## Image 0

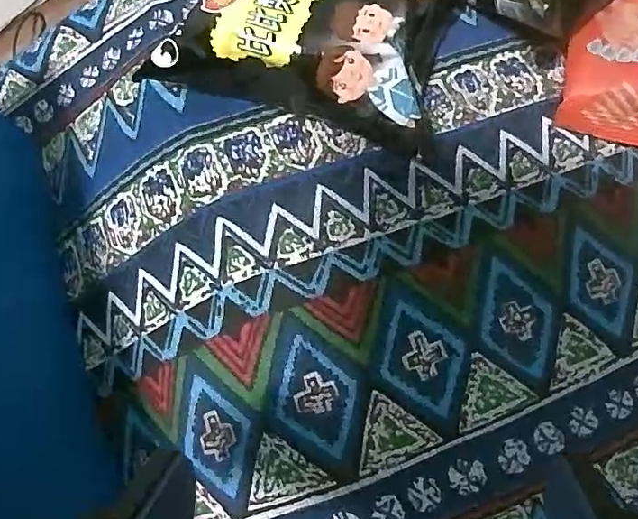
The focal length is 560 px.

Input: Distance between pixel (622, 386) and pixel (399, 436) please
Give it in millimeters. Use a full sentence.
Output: The vector from pixel (622, 386) to pixel (399, 436) has a length of 77 mm.
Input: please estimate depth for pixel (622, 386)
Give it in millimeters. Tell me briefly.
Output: In camera coordinates, pixel (622, 386) has a depth of 160 mm.
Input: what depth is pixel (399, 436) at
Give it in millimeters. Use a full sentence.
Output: The distance between the camera and pixel (399, 436) comes out to 160 mm.
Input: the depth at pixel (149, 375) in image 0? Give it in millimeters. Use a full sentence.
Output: From the lens, pixel (149, 375) in image 0 is about 181 mm away.
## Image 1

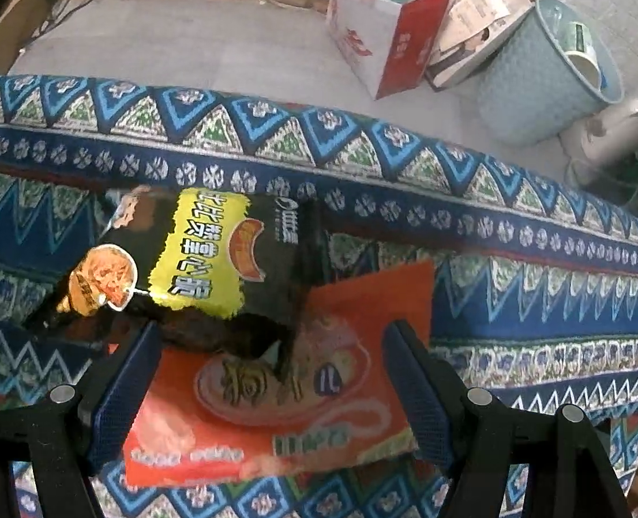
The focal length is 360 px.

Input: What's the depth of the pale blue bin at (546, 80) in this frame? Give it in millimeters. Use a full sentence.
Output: The estimated depth of the pale blue bin at (546, 80) from the camera is 465 mm.
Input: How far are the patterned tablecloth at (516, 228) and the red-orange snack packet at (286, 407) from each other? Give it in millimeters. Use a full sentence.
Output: A straight line from the patterned tablecloth at (516, 228) to the red-orange snack packet at (286, 407) would be 153 mm long.
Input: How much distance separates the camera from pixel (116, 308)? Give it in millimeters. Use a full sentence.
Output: In this image, the depth of pixel (116, 308) is roughly 100 mm.
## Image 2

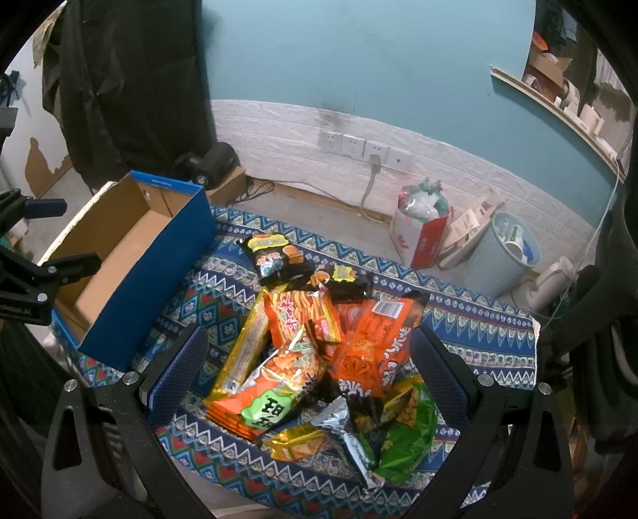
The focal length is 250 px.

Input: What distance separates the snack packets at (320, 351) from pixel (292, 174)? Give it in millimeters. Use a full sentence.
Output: The Euclidean distance from the snack packets at (320, 351) to pixel (292, 174) measures 864 mm.
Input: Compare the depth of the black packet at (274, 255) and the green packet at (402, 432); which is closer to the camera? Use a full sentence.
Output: In this photo, of the black packet at (274, 255) and the green packet at (402, 432), the one closer to the camera is the green packet.
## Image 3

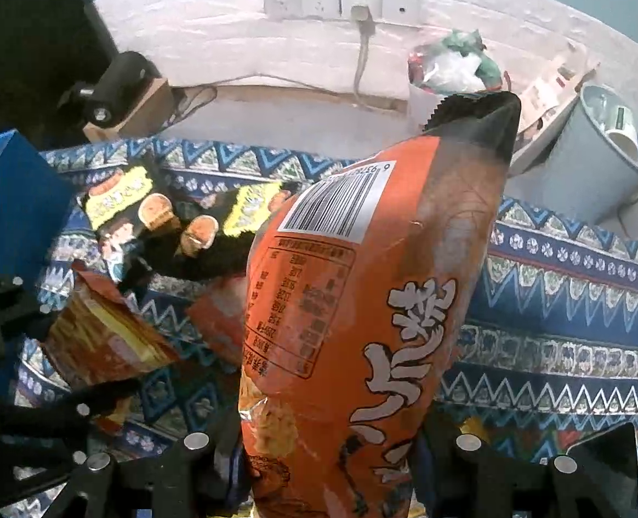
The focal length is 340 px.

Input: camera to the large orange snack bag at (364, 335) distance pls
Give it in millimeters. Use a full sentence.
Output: From where the picture was taken, the large orange snack bag at (364, 335) is about 73 mm away.
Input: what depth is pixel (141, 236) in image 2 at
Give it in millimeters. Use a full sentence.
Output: From the lens, pixel (141, 236) in image 2 is about 413 mm away.
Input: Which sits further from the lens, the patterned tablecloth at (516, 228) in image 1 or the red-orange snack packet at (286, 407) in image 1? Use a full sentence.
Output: Seen from the camera, of the red-orange snack packet at (286, 407) in image 1 and the patterned tablecloth at (516, 228) in image 1 the further one is the patterned tablecloth.
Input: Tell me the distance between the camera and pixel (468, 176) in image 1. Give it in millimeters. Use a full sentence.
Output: By my estimate, pixel (468, 176) in image 1 is 175 mm from the camera.
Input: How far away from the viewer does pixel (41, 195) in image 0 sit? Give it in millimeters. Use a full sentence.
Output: Looking through the camera, pixel (41, 195) in image 0 is about 214 mm away.
